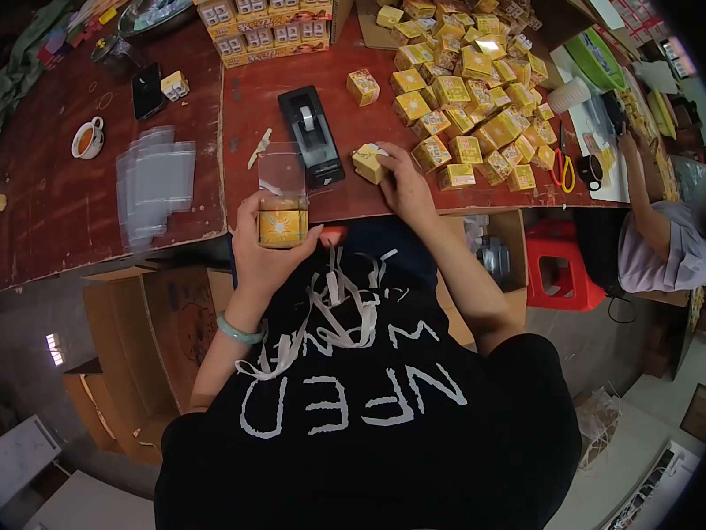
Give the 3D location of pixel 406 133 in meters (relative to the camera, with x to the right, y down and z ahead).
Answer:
(0.097, -0.226, 0.424)

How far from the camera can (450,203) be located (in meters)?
0.44

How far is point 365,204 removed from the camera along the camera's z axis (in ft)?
1.39

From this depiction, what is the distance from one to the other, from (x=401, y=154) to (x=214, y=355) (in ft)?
1.25

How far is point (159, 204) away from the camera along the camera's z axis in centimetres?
36.0

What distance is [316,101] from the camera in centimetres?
34.7

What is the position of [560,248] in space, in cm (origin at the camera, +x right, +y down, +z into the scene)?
(90.6, -7.5, 92.0)

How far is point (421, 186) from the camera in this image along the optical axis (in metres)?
0.37

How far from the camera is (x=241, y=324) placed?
12.16 inches

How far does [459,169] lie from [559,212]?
1047 millimetres

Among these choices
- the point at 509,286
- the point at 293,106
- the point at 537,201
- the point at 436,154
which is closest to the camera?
the point at 293,106

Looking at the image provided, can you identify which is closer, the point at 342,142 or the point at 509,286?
the point at 342,142

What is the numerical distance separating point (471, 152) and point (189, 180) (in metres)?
0.48

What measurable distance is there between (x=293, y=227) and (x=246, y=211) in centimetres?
6.5

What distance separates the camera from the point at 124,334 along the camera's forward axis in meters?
0.53

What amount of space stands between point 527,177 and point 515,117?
0.12 meters

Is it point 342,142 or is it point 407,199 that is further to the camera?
point 342,142

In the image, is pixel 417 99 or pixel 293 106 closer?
pixel 293 106

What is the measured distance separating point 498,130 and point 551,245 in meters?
0.87

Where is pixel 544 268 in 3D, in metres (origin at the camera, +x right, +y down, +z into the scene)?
(1.086, 0.017, 1.253)

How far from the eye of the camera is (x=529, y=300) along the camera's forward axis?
3.321ft

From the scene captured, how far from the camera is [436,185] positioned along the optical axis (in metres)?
0.43

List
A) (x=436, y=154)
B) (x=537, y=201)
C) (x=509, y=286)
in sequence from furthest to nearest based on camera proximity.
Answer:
(x=509, y=286) > (x=537, y=201) > (x=436, y=154)
